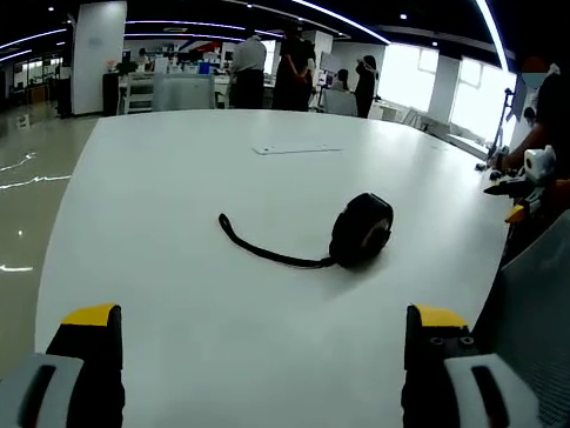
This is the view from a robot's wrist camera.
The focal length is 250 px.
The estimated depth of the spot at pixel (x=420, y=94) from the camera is 4.90 m.
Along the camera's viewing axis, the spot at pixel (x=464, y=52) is 3.59 m out.
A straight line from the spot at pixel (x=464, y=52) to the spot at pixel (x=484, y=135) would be 1.98 m long.
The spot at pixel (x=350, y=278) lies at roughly 0.29 m from the camera.
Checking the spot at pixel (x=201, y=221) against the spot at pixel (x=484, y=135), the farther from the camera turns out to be the spot at pixel (x=484, y=135).
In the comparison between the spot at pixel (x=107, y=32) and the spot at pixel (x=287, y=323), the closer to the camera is the spot at pixel (x=287, y=323).
